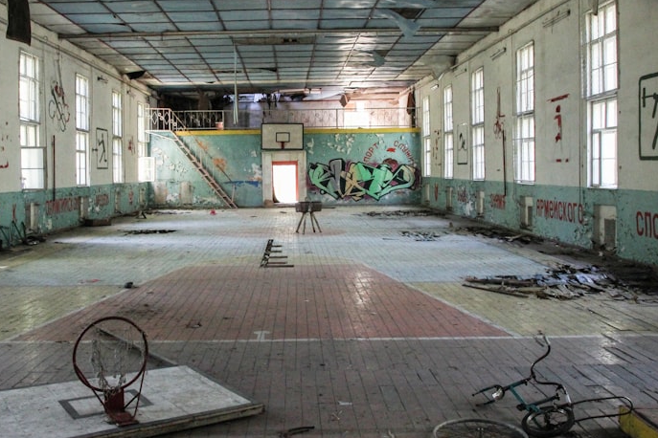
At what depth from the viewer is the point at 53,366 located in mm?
4899

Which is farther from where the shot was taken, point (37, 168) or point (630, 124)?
point (37, 168)

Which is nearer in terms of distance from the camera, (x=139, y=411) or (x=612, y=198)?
(x=139, y=411)

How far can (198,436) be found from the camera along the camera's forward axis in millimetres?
3648

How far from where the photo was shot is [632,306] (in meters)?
7.35

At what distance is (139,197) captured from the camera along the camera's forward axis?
78.2 ft

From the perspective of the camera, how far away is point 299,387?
4.49 m

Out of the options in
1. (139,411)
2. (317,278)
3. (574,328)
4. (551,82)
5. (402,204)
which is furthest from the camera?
(402,204)

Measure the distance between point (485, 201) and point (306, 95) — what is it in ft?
43.5

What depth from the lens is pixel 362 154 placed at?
27.1 meters

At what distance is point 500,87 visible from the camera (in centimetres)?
1630

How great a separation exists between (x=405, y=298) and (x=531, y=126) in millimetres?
8472

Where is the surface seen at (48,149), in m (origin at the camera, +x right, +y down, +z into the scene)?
(-7.09, -1.75, 14.80)

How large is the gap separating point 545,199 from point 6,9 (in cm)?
1242

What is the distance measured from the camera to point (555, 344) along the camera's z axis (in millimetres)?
5713

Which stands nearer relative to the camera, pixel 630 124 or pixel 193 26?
pixel 630 124

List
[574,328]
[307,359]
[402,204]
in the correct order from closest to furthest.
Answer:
[307,359]
[574,328]
[402,204]

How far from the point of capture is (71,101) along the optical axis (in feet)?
54.1

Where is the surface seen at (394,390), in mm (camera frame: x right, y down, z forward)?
(460, 1227, 4466)

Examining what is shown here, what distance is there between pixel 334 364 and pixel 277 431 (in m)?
1.36

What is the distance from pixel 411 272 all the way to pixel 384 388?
5.27 meters

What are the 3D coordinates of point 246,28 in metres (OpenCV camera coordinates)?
(-2.11, -4.89, 15.15)

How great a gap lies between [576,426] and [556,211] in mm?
9879
